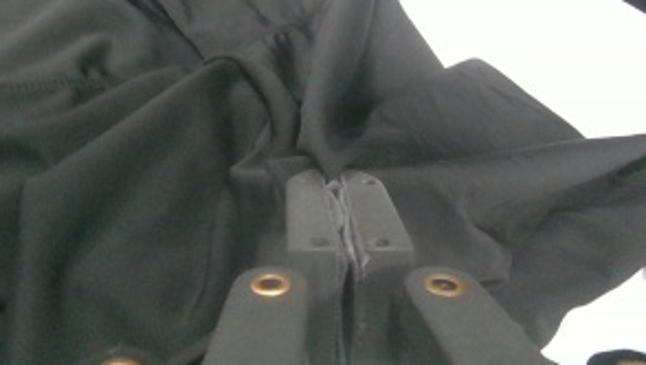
the point at column 152, row 183–the black garment @ column 91, row 137 distance:
0.026 meters
camera-to-black garment @ column 91, row 137 distance:
0.156 meters
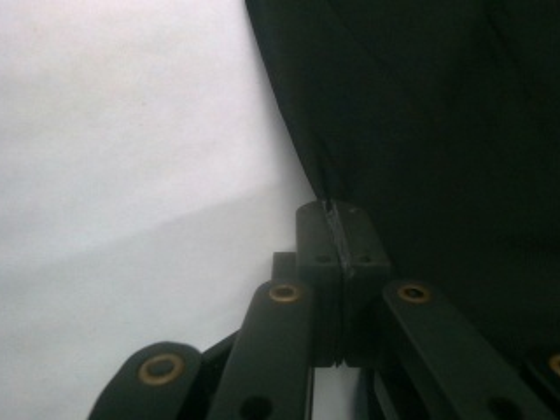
the point at column 91, row 384–the shorts @ column 480, row 132 distance:
0.157 meters
camera-to-shorts @ column 480, row 132 distance:
0.149 meters
